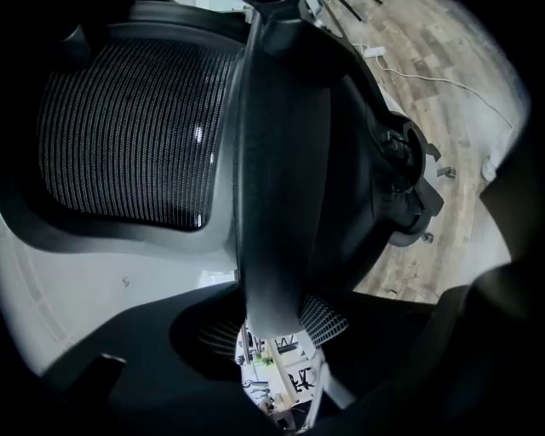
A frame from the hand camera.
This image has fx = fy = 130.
The distance from the camera to the spot at pixel (365, 170) is 157 millimetres.
